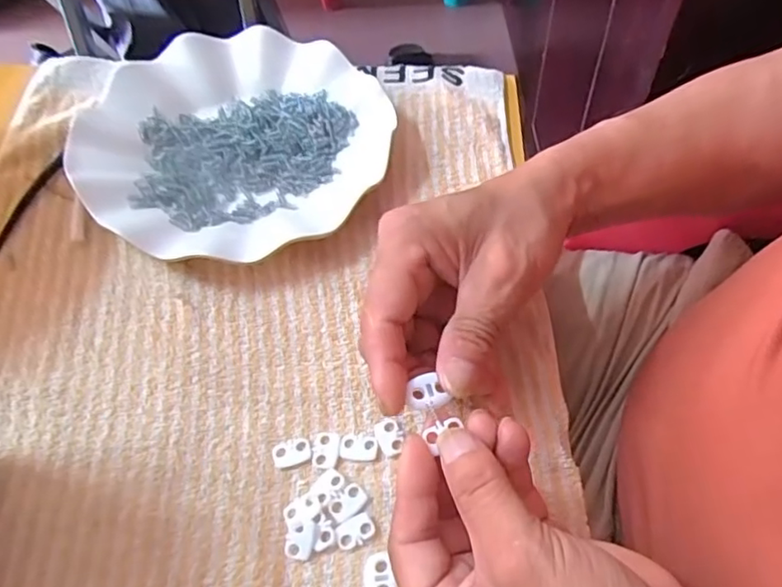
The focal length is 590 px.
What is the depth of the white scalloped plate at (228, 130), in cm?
36.9
